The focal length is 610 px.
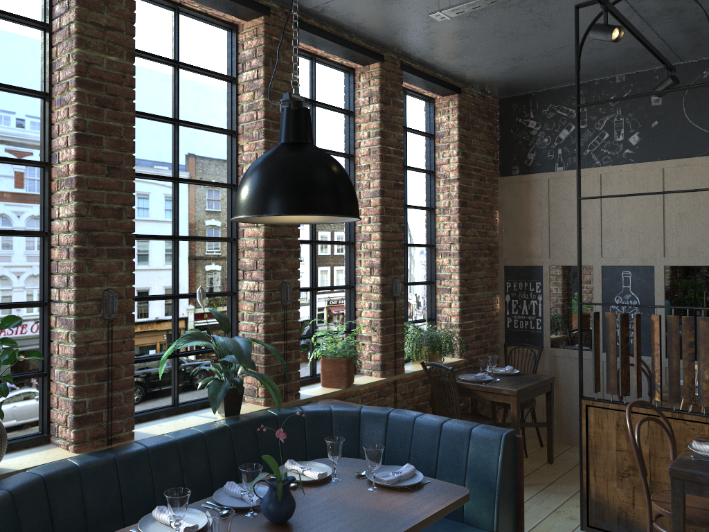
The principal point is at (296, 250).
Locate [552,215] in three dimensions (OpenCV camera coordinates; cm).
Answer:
(240, -33, 571)

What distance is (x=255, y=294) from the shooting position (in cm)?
376

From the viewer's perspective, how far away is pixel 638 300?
5215 mm

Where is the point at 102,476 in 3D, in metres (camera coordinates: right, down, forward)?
(-0.86, 1.00, 2.70)

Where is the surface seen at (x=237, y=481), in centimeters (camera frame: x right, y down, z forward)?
(-31, 122, 321)

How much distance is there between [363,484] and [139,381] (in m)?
1.36

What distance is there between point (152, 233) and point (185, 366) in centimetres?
82

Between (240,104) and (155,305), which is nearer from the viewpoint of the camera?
(155,305)

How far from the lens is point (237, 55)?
389 cm

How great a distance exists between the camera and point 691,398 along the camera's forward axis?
3.45m

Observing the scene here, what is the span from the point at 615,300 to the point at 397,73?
2763mm

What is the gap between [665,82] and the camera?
178 inches

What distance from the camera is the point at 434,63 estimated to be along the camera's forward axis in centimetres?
502

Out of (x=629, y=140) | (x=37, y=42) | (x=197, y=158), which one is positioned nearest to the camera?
(x=37, y=42)

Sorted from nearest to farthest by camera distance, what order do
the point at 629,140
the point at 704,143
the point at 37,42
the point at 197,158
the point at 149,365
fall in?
the point at 37,42 → the point at 149,365 → the point at 197,158 → the point at 704,143 → the point at 629,140

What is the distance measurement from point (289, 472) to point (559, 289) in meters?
3.72

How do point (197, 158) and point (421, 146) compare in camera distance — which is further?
point (421, 146)

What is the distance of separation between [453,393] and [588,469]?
106 cm

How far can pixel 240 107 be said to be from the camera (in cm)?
387

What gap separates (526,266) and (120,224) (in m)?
4.23

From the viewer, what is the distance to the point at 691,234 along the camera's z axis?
4.95 meters

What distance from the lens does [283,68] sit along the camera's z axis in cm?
385

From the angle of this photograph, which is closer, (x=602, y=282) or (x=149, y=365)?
(x=149, y=365)
